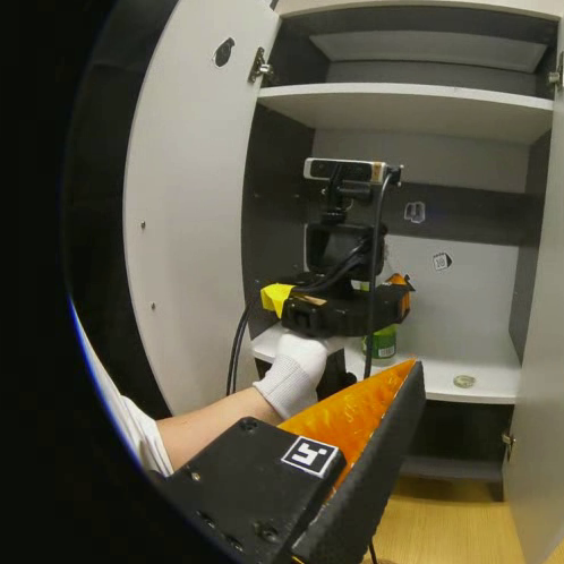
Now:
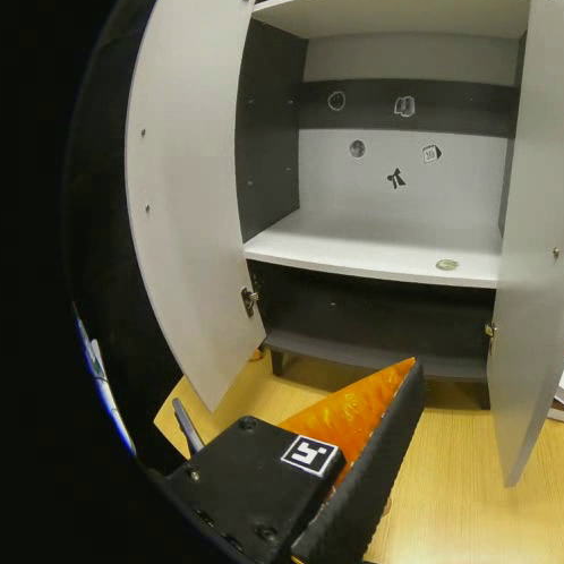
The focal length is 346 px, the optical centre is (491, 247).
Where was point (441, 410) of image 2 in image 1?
[455, 503]
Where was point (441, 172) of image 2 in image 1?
[452, 282]
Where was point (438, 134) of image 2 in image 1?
[449, 241]
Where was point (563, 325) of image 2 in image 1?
out of view
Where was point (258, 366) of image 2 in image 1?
hidden
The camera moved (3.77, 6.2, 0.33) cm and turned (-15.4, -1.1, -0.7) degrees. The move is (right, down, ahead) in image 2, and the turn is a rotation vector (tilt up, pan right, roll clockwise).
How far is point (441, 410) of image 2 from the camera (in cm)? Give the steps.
In image 1: (455, 503)
Lens distortion: too large to triangulate
Depth ≈ 60.6 cm
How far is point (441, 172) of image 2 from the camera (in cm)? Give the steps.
In image 1: (452, 282)
Lens distortion: too large to triangulate
Depth ≈ 67.6 cm
